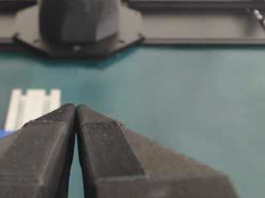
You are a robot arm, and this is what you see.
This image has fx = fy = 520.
1. From where the camera stands, is the rail at (33, 107) or the spot at (44, 59) closer?
A: the rail at (33, 107)
B: the spot at (44, 59)
A
2. farther from camera: the spot at (221, 134) or the spot at (64, 159)?
A: the spot at (221, 134)
B: the spot at (64, 159)
A
3. depth of the spot at (166, 123)
A: 15 in
B: 26 in
C: 44 in
D: 73 in
B
